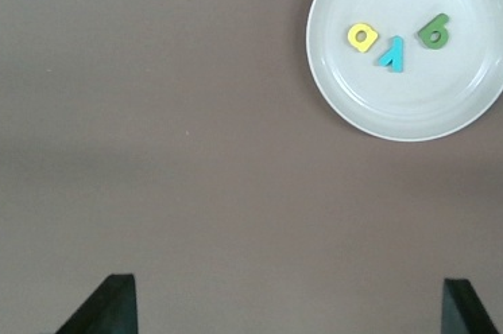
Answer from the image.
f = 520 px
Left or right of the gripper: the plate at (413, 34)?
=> Right, judging by the image.
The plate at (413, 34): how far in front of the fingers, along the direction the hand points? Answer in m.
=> 0.349 m.
